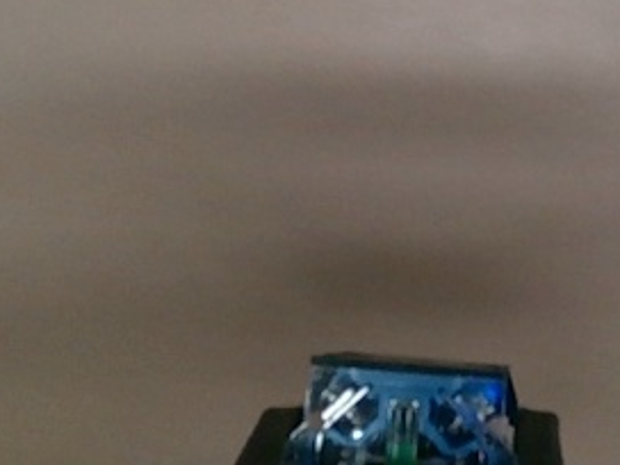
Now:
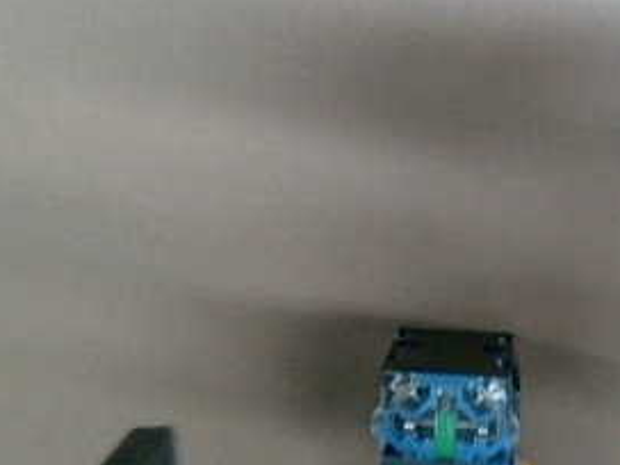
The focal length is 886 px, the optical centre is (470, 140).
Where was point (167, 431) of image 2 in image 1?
on the gripper
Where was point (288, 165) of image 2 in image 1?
[615, 204]
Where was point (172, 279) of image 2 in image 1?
[553, 279]
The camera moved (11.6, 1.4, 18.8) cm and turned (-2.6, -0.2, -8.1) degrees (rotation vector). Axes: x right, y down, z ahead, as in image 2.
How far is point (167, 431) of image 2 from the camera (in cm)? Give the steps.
Match in image 1: it moves with the camera, so can't triangulate
Estimated depth ≈ 14.9 cm
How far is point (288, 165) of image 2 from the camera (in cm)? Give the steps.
Match in image 1: (615, 204)
Lens distortion: small
With the camera's turn undone = (615, 204) rotated by (2.6, 0.2, 8.1) degrees = (610, 184)
Disparity in x = 610 - 288 = 322 px
Pixels from centre = 610 - 470 = 140 px
Depth = (focal length * move right - pixels from centre * move ahead) / disparity = (886 * 11.6 - 140 * 18.8) / 322 = (10277.6 - 2632) / 322 = 7645.6 / 322 = 23.7 cm
